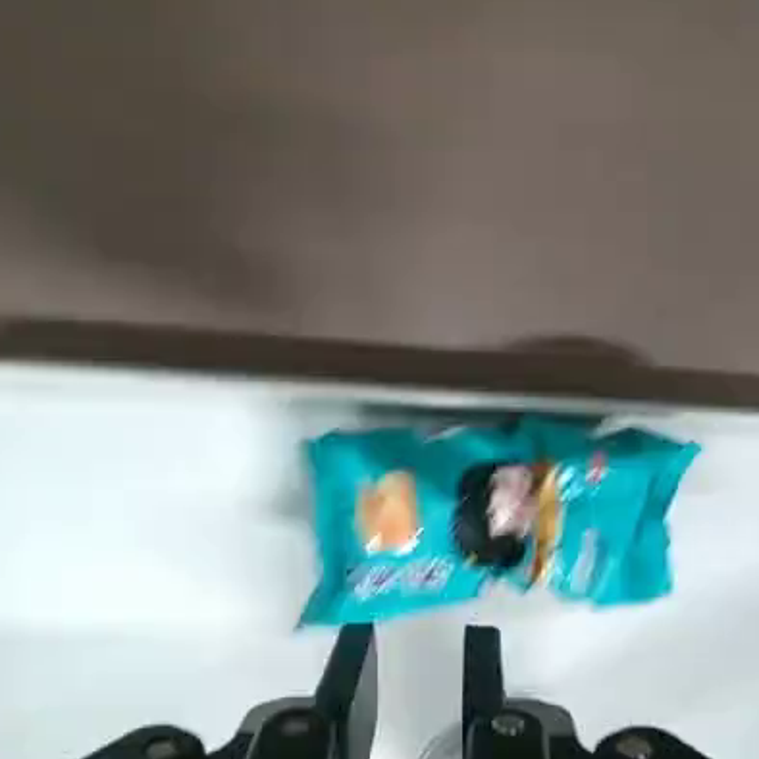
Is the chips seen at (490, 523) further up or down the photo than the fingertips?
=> In the photo, the chips seen at (490, 523) appears further up.
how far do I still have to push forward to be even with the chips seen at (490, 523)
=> About 55 mm, forward only.
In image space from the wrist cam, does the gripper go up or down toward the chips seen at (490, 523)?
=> Up, toward the chips seen at (490, 523).
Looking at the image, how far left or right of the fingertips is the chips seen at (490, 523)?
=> That's 15 mm right.
